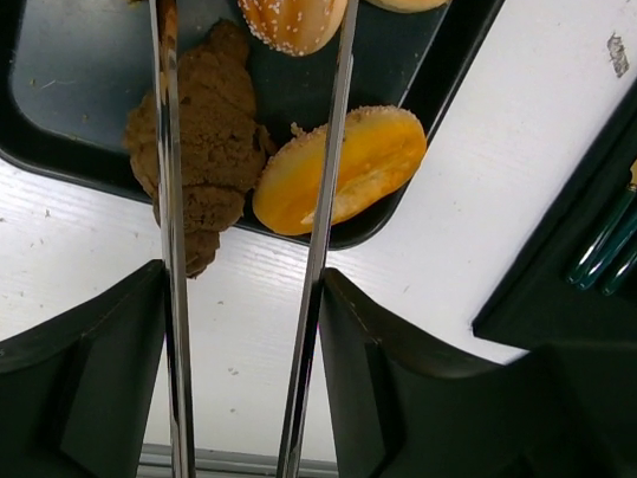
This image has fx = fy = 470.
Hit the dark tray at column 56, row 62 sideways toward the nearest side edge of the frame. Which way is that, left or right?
Left

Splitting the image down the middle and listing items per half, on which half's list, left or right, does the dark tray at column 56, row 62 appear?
Left

